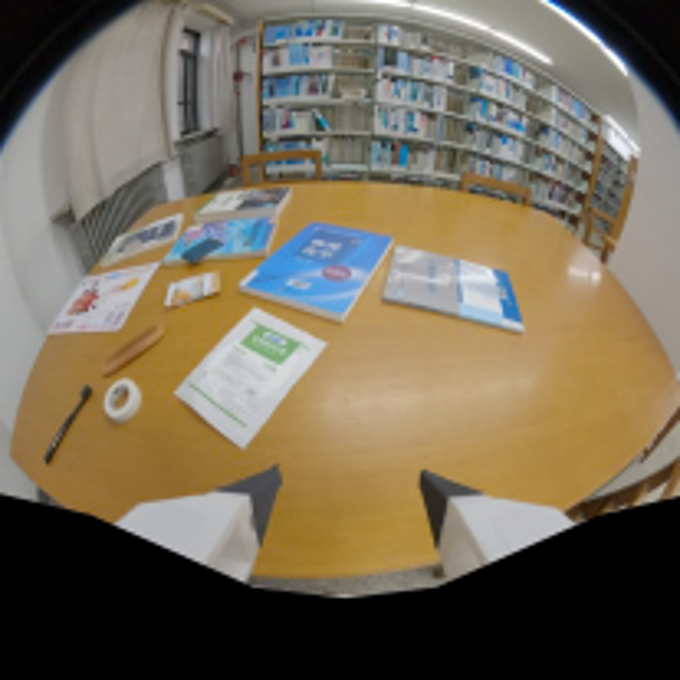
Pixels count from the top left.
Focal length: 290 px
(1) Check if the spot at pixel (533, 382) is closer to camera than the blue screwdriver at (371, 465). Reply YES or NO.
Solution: I can't spot any blue screwdriver.
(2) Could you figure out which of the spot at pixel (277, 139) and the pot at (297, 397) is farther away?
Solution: I don't see the pot anywhere in the frame.
(3) Where in the image can you see the green-headed sheet?
Solution: (251, 376)
(4) Point to a blue booklet, then give the depth in metres.
Solution: (323, 267), 0.483 m
(5) please estimate depth for the spot at pixel (307, 198)
Solution: ~0.761 m
(6) Camera distance of the spot at pixel (129, 300)?
Solution: ~0.440 m
